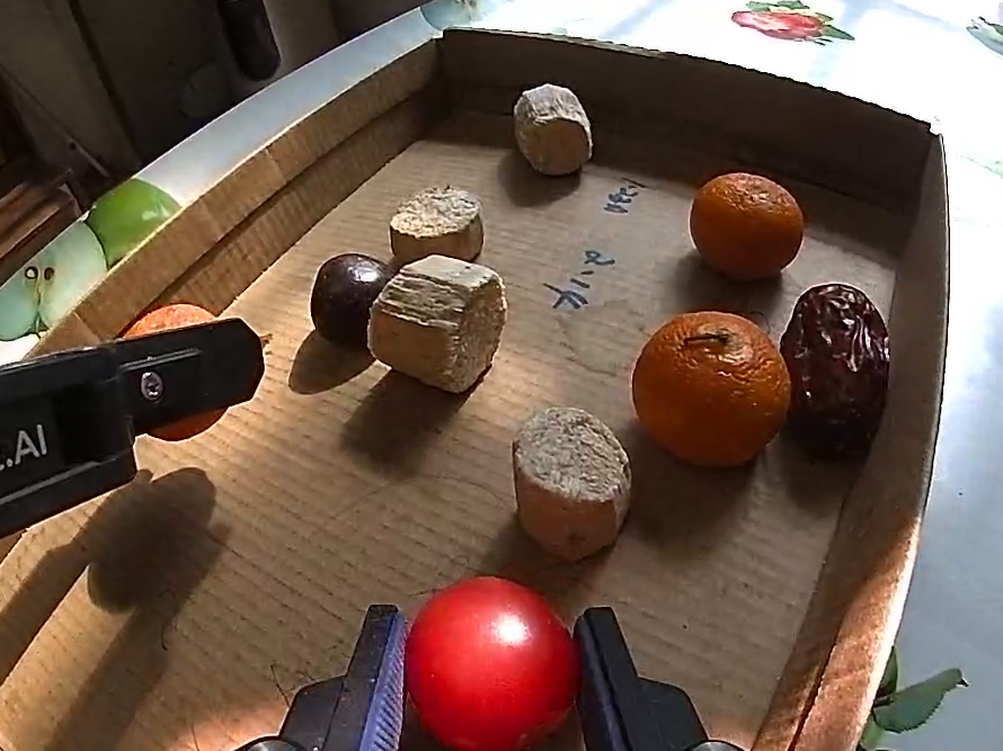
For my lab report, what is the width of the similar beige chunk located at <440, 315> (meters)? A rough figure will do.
Close to 0.03 meters.

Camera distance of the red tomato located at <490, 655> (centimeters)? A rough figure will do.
11 centimeters, roughly.

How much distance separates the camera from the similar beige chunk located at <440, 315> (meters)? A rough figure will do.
The camera is 0.15 meters from the similar beige chunk located at <440, 315>.

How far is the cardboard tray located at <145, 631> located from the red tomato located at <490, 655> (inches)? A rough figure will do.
I'd say 4 inches.

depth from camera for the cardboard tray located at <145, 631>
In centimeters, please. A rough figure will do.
Close to 15 centimeters.

